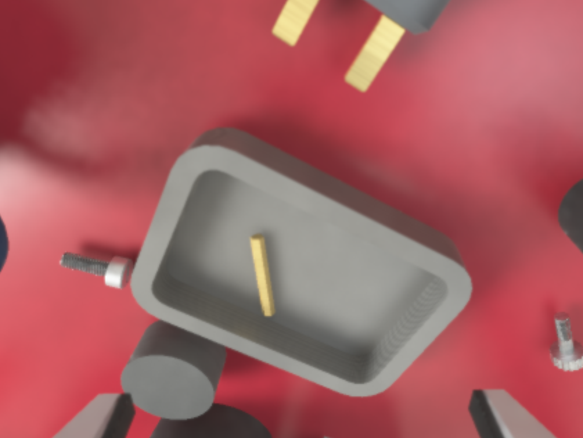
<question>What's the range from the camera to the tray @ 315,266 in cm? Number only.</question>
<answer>15.9</answer>
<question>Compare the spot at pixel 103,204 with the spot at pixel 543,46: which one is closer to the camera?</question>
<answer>spot at pixel 543,46</answer>
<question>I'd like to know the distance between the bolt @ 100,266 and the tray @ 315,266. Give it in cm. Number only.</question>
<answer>7.9</answer>
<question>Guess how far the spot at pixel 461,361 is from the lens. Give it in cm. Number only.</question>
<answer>17.9</answer>
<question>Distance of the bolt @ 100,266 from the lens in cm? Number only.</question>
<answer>16.4</answer>
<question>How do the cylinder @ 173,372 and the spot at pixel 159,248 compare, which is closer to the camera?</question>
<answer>spot at pixel 159,248</answer>
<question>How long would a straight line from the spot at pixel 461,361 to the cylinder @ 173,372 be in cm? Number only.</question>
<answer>11.7</answer>
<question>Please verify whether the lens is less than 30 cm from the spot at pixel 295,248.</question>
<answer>yep</answer>
